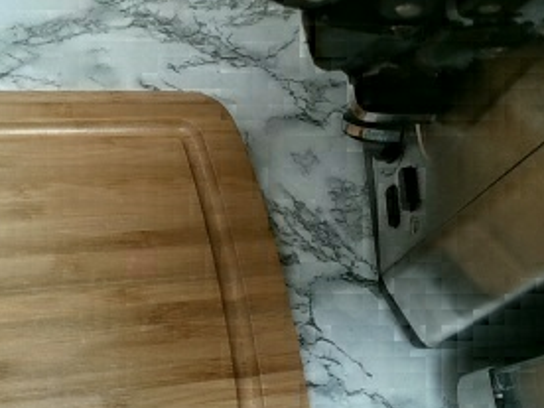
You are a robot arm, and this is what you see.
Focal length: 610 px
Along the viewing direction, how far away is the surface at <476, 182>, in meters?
approx. 0.174 m
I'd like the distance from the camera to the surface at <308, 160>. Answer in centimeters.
approx. 28.7 cm
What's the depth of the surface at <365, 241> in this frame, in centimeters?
approx. 27.5 cm
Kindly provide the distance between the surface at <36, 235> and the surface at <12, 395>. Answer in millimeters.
approx. 58 mm
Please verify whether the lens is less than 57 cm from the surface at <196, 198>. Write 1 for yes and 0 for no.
1
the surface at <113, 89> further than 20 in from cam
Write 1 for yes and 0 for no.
0
